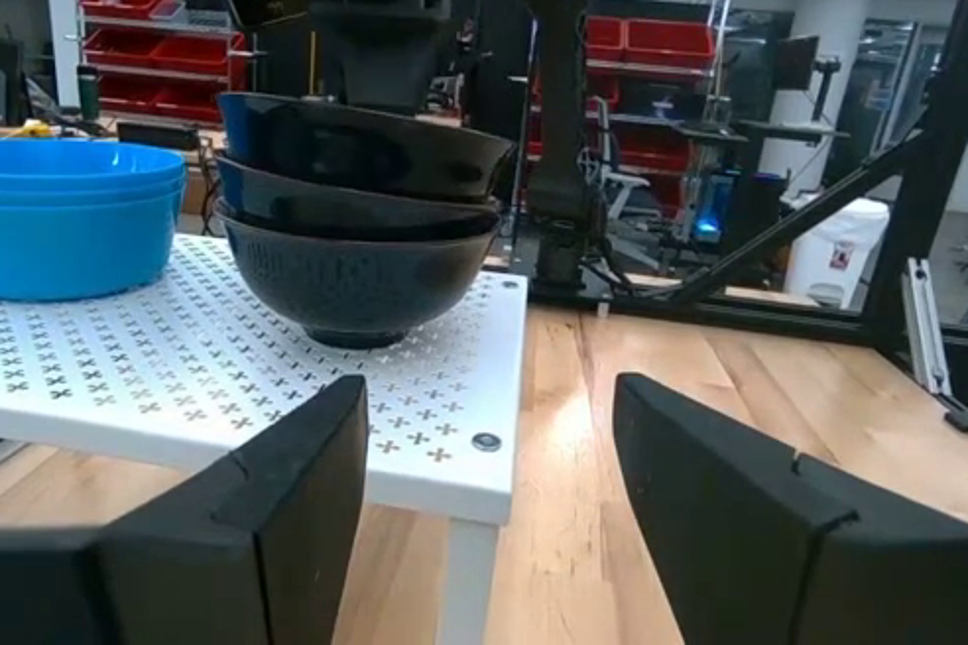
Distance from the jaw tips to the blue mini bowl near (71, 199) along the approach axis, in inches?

6.5 in.

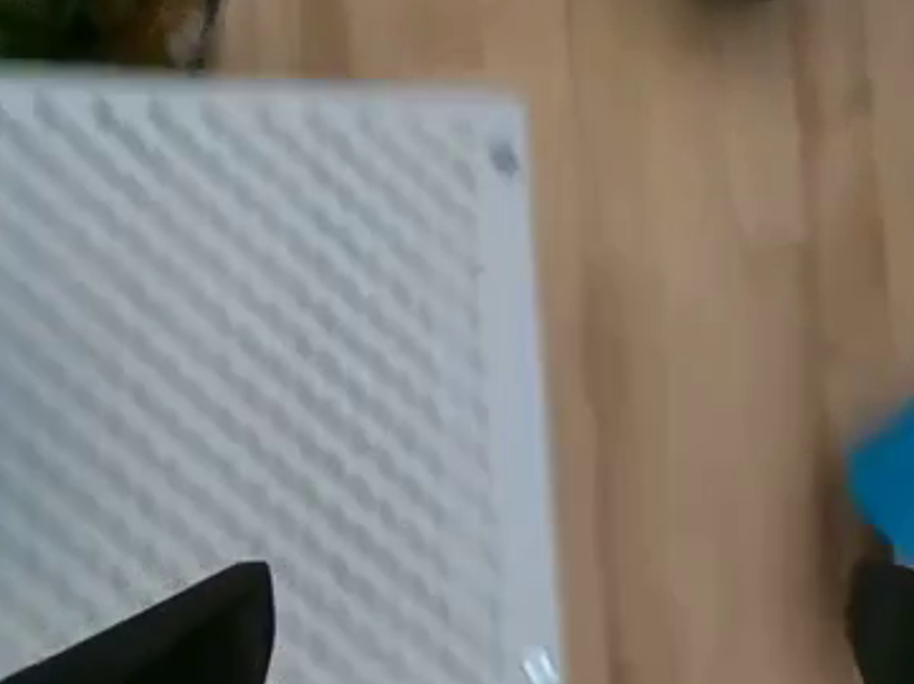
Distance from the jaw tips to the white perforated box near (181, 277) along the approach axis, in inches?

6.3 in.

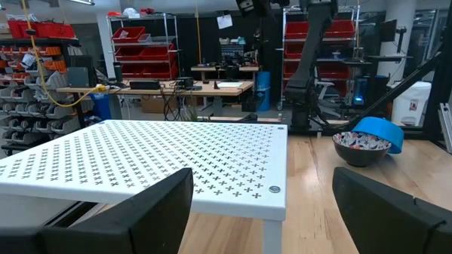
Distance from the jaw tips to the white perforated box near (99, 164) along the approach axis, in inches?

5.3 in.

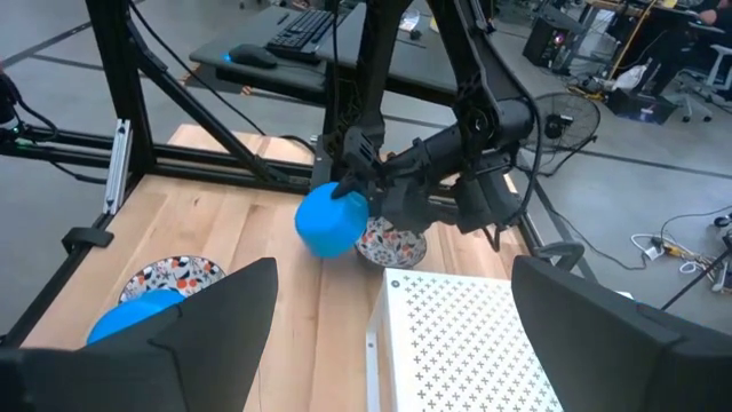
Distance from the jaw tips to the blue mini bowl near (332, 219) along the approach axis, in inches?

15.1 in.

